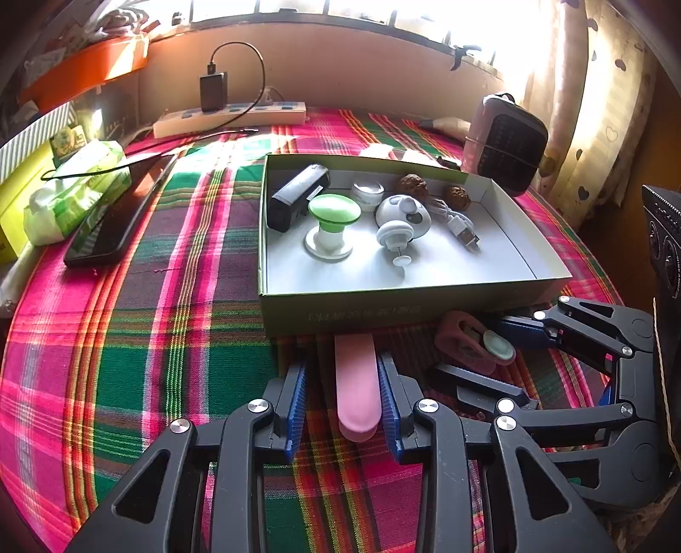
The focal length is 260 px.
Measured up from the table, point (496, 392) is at 1.3 inches.
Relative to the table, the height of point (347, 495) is 0.0 inches.
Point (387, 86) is 2.6 inches above the table.
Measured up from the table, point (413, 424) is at 1.8 inches.
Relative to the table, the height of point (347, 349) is 0.8 inches.
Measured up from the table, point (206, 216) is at 0.0 inches.
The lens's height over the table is 4.9 inches.
